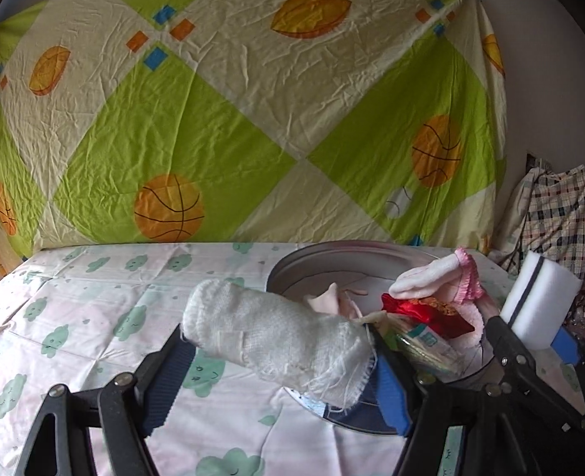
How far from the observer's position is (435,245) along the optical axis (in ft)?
1.79

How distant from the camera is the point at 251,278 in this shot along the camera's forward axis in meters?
0.39

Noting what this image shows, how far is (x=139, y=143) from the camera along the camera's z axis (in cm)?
38.2

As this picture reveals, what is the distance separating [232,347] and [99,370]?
226 mm

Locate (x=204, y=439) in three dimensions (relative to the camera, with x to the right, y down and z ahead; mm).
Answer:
(-67, 157, 145)

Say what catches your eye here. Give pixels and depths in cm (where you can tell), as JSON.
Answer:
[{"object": "hanging basketball cloth", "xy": [216, 125], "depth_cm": 39.2}, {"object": "round tin", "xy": [304, 263], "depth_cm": 34.3}, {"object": "cloud-print sheet", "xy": [87, 309], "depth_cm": 27.3}, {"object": "sponge", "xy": [542, 296]}]

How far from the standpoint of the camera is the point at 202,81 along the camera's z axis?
1.175 feet

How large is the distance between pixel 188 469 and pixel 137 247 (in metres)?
0.46

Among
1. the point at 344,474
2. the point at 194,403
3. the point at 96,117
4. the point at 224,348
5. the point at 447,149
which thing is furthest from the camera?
the point at 447,149

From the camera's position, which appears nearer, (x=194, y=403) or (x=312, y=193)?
(x=194, y=403)

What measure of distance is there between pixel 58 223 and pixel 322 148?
610 millimetres

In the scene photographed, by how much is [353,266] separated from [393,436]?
26.2cm

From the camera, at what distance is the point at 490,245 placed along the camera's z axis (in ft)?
1.68

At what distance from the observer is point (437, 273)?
23.5cm

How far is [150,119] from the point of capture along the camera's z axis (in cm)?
36.8

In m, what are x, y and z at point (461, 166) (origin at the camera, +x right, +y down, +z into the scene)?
(0.383, -0.169, 0.471)

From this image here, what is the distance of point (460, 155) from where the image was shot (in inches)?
18.19

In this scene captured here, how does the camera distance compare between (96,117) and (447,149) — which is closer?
(96,117)
